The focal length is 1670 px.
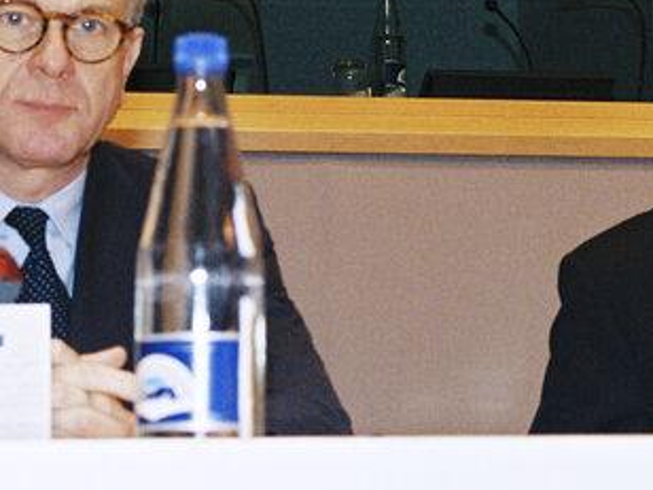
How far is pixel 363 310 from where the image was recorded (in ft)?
8.32

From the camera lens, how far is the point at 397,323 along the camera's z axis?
253 cm

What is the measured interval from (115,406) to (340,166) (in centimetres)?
153

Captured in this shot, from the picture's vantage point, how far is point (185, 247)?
1032 millimetres

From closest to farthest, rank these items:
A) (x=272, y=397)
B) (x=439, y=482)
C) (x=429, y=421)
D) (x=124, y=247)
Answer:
(x=439, y=482) < (x=272, y=397) < (x=124, y=247) < (x=429, y=421)

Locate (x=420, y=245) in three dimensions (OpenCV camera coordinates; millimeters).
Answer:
(144, 0, 2554)

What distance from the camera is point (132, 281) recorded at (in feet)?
5.24

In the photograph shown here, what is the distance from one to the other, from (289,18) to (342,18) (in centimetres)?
13

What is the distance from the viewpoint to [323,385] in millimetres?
1470

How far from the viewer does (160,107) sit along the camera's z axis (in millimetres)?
2636

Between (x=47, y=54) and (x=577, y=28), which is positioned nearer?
(x=47, y=54)

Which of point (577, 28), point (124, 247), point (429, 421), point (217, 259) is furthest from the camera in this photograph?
point (577, 28)

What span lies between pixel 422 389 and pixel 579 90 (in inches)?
41.2

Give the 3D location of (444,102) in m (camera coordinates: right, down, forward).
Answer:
(0.20, -0.24, 2.78)

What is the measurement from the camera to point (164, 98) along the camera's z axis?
8.90ft

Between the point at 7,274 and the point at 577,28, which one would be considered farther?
the point at 577,28

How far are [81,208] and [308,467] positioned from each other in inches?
40.1

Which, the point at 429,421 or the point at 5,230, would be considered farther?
the point at 429,421

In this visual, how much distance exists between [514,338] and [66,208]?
1.03 meters

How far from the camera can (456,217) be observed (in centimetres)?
257

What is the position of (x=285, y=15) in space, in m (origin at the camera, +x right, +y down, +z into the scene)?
(-0.10, -0.57, 4.13)

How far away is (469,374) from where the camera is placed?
252 centimetres

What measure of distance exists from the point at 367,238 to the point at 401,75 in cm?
169
